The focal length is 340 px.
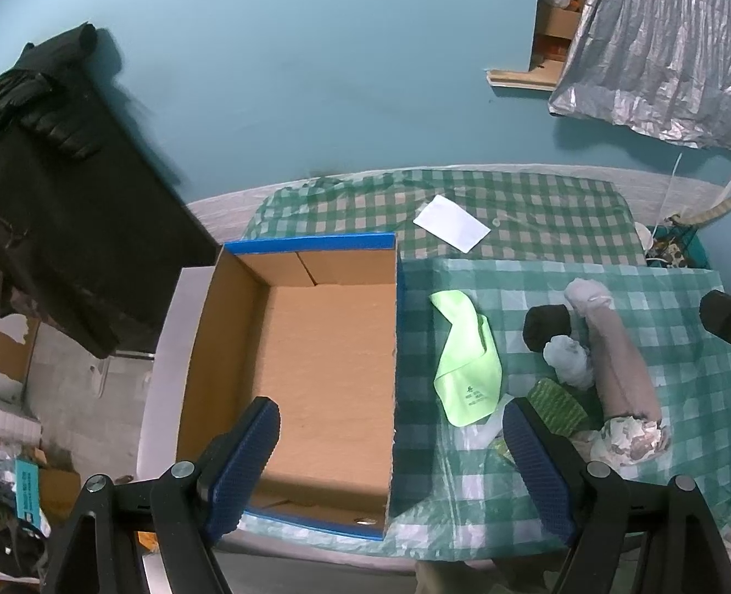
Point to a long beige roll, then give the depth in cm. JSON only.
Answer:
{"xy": [621, 358], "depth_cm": 29.8}

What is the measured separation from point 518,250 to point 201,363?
30.81 inches

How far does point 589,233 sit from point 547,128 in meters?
0.325

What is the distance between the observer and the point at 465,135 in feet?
2.687

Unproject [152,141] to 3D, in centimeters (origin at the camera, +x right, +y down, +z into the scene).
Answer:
(-66.1, -47.7, 80.3)

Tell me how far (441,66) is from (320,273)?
58.6 cm

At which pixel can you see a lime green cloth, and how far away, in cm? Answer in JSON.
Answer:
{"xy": [464, 365], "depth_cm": 38.6}

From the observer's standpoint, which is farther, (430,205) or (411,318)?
(430,205)

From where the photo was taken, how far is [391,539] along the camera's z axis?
0.309 metres

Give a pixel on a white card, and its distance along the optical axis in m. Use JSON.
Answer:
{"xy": [450, 223], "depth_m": 0.876}

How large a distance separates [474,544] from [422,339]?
10.33 inches

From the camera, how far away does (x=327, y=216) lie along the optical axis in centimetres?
99.0

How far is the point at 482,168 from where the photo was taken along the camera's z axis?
91.4 centimetres

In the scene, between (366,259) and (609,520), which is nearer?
(609,520)

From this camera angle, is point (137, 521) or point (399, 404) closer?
point (137, 521)

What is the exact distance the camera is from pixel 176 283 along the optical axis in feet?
3.345

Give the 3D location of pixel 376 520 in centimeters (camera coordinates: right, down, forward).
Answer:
(0.8, 23.0, 29.3)

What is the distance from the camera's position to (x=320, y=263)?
42.9 centimetres

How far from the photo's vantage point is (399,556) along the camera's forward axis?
297mm

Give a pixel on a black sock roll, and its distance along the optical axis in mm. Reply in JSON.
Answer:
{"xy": [546, 326], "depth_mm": 349}

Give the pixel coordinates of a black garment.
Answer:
(45, 187)

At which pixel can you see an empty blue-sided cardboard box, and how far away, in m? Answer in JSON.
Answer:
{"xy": [303, 356], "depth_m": 0.433}

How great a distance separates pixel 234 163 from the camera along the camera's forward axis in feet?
3.041
